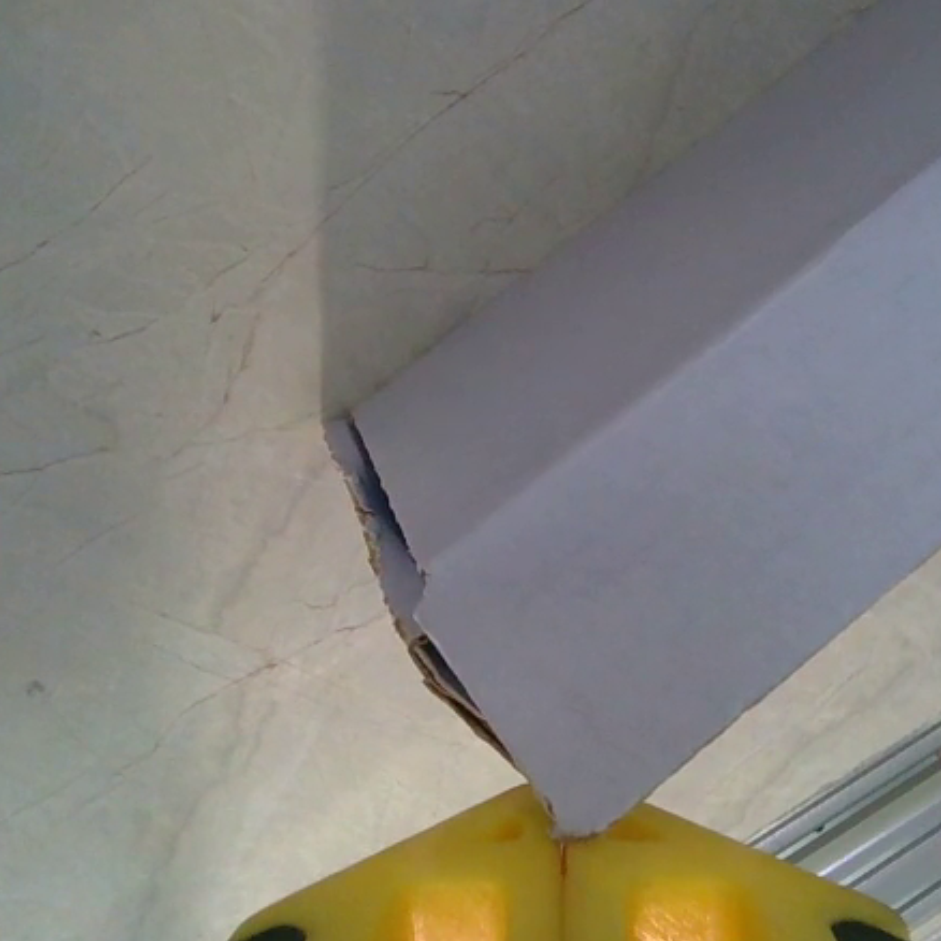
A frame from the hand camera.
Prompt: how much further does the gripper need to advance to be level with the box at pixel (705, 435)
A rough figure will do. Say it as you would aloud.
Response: seventeen millimetres

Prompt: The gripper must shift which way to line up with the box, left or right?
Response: right

